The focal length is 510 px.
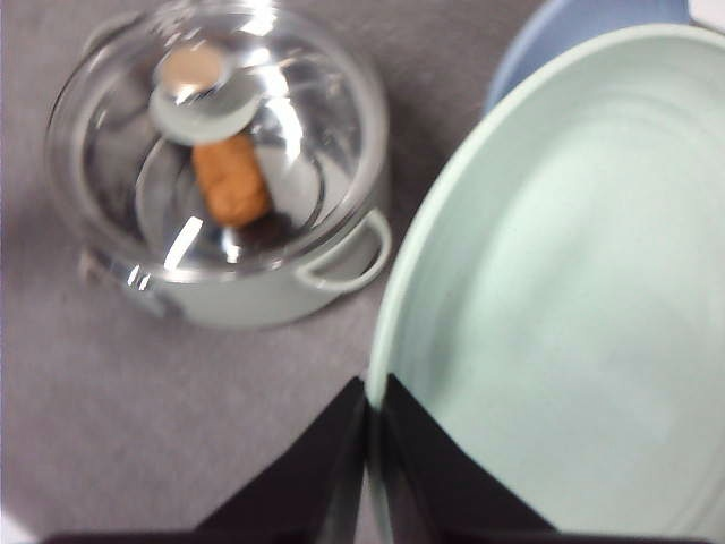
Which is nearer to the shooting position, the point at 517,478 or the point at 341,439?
the point at 341,439

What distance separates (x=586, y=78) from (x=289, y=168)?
1.250 feet

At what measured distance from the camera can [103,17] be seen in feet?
1.906

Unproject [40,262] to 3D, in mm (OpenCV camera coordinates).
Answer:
(-304, -7, 472)

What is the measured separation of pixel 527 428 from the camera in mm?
168

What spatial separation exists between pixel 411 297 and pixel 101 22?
2.040 ft

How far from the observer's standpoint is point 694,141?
16.7 cm

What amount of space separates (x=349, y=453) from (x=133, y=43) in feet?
1.351

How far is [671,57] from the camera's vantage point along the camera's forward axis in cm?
14.3

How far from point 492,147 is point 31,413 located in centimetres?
45.2

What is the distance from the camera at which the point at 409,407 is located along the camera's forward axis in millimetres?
106

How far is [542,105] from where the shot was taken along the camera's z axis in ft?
0.439

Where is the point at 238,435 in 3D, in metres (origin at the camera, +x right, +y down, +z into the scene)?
(-0.109, 0.135, 0.419)

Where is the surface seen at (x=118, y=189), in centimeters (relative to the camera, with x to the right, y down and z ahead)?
(-19.7, -6.3, 40.0)

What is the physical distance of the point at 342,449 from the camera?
8.8 cm

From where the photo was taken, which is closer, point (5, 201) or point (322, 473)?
point (322, 473)

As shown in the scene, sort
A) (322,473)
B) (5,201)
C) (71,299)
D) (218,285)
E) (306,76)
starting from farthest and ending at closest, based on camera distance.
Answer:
(5,201), (71,299), (306,76), (218,285), (322,473)

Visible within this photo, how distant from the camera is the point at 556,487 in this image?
170 mm

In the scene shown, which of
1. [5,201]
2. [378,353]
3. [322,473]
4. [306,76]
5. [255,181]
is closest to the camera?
[322,473]

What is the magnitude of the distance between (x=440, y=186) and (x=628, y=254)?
94mm

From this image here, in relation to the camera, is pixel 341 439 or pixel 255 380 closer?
pixel 341 439

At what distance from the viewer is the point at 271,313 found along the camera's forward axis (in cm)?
38.9

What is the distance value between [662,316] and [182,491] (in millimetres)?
370
